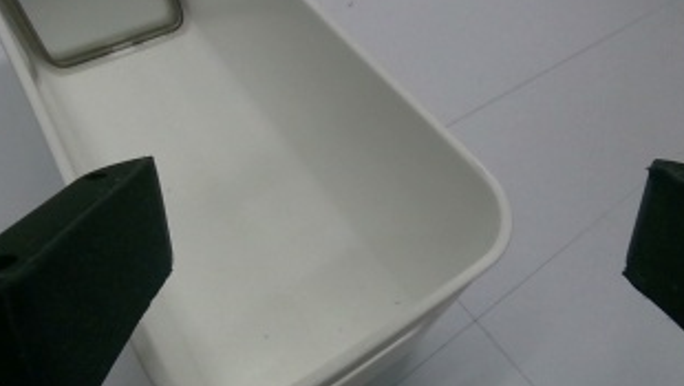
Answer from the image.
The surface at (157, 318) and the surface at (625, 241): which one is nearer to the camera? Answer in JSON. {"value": "surface at (157, 318)"}
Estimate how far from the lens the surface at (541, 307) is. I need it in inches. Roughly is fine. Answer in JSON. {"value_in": 8}
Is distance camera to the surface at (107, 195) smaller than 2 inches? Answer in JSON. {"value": false}
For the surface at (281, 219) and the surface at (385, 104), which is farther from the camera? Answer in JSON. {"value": "surface at (281, 219)"}
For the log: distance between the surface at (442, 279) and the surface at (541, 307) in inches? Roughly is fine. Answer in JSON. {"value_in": 3}
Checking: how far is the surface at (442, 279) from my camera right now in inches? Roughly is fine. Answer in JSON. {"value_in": 7}
